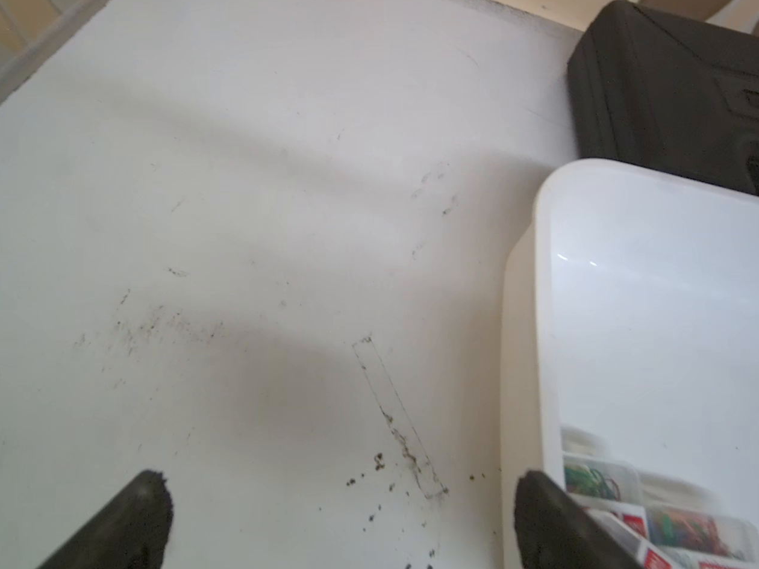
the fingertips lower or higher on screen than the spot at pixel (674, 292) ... lower
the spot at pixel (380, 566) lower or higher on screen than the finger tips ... lower
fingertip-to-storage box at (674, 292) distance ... 286 mm
